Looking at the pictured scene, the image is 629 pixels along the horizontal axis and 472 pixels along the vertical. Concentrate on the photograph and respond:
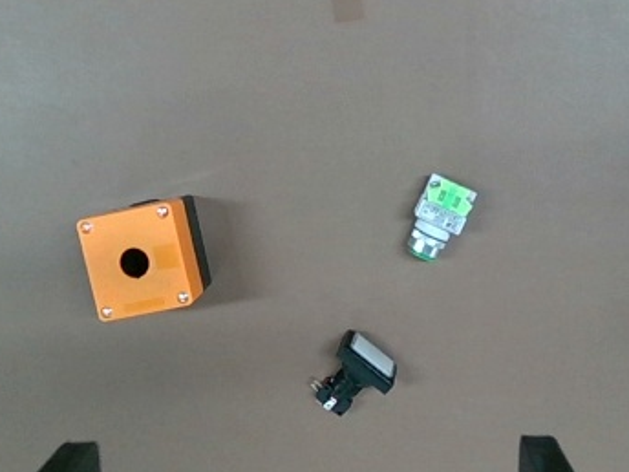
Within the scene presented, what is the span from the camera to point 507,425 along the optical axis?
1.918 feet

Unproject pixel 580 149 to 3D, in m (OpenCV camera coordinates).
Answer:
(0.210, -0.069, 0.543)

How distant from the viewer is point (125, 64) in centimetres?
56.3

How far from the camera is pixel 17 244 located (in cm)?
59.5

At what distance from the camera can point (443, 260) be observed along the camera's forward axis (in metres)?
0.567

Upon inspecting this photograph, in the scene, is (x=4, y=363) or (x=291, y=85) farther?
(x=4, y=363)

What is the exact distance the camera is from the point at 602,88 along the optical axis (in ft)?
1.751

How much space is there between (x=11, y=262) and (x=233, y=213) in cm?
18.8

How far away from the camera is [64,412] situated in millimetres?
615

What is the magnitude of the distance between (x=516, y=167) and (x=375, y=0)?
0.171 m

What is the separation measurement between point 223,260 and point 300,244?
0.064 metres

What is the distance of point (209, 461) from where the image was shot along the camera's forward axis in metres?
0.612

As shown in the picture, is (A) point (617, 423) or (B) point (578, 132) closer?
(B) point (578, 132)

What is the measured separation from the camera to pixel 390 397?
0.589m

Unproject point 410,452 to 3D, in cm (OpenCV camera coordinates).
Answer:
(8.0, 17.9, 59.6)

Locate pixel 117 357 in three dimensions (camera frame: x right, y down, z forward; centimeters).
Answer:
(-16.1, 9.9, 60.4)

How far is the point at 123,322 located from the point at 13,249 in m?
0.108

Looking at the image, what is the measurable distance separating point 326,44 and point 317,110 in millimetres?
52

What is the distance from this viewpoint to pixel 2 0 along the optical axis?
22.18 inches

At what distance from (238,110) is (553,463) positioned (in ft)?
1.514

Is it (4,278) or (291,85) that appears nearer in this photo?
(291,85)
